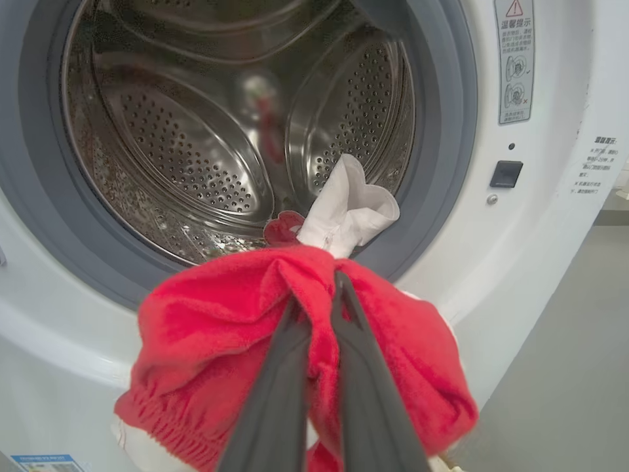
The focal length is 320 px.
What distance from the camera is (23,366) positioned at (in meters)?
0.270

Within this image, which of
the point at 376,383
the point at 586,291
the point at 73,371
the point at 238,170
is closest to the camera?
the point at 376,383

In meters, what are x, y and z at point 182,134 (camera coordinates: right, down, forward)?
(-0.228, -0.176, 0.561)

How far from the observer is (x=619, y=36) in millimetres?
193

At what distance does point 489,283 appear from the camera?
0.967ft

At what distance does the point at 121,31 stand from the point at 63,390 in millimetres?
477

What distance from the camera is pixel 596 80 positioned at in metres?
0.206

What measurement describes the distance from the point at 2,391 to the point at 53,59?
0.975 feet

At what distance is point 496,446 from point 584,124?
539mm

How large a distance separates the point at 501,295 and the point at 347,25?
0.437m

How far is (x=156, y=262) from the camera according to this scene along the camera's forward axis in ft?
1.054

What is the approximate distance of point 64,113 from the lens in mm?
262

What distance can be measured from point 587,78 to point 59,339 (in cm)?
46.4

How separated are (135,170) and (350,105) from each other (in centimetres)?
39.7

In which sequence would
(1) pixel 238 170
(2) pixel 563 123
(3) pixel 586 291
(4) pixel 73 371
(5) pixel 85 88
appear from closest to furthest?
1. (2) pixel 563 123
2. (4) pixel 73 371
3. (5) pixel 85 88
4. (1) pixel 238 170
5. (3) pixel 586 291

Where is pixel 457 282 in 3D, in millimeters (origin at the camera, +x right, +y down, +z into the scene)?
(142, 47, 307)

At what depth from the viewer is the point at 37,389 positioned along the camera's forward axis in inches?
11.26

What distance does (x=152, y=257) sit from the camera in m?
0.323

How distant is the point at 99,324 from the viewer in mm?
280

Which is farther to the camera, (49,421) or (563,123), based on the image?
(49,421)

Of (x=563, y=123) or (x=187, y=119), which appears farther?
(x=187, y=119)

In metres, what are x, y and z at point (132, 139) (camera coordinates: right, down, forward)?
(-0.316, -0.166, 0.559)

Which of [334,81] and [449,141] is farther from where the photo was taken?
[334,81]
